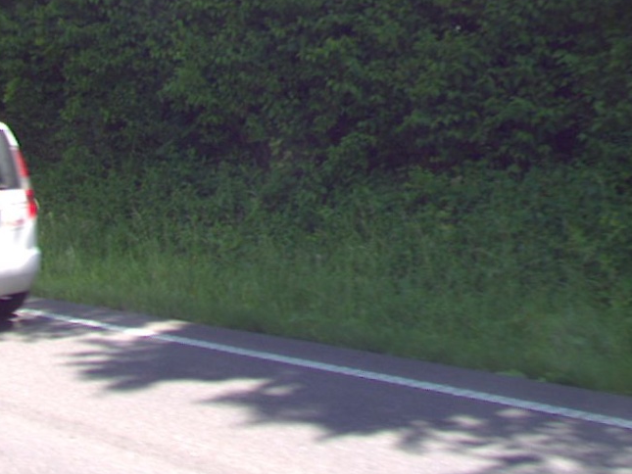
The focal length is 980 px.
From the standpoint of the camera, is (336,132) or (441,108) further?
(336,132)

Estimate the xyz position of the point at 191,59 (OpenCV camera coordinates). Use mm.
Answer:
(-1902, -2640, 14667)

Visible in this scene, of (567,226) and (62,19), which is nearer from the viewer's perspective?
(567,226)

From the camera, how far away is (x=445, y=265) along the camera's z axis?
9603 mm

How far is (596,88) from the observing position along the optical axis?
1034 cm

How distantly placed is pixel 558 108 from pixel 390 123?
1.99 m

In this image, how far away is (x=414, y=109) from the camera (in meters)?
11.7

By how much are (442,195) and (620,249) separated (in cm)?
233

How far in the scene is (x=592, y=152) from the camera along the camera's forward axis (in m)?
10.9

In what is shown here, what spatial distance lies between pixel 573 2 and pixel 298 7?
3.43 m

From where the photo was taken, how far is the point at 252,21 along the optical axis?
12741 mm

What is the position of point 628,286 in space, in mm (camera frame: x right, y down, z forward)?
(2584, 374, 8501)

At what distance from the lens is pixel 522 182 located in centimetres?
1068

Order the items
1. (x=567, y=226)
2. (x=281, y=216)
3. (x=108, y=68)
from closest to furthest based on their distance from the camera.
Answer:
(x=567, y=226) < (x=281, y=216) < (x=108, y=68)

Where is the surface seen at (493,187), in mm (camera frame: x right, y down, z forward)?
(1880, -532, 10646)

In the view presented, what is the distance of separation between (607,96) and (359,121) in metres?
3.10

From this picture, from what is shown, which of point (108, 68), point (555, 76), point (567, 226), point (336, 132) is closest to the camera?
point (567, 226)

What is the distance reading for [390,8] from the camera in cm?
1265

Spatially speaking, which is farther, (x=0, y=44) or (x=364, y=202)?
(x=0, y=44)

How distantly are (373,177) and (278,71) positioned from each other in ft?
6.44

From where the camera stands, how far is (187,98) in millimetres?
13374

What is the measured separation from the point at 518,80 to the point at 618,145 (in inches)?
49.7

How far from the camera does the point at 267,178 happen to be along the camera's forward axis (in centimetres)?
1323
